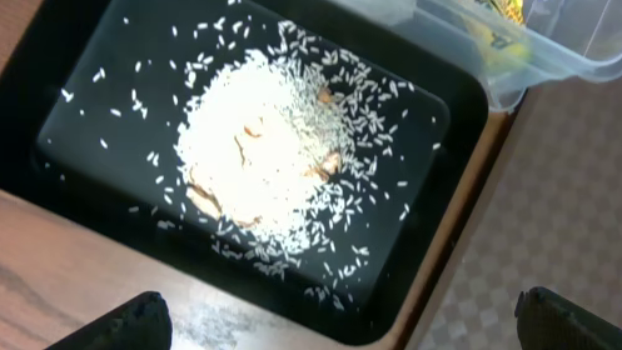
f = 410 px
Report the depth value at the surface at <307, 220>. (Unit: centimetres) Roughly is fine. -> About 28 centimetres
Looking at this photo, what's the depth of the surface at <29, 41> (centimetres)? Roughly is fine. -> About 25 centimetres
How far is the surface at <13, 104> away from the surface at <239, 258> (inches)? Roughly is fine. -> About 7 inches
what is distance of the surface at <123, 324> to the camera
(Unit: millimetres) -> About 80 millimetres
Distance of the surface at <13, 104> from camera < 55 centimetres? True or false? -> True
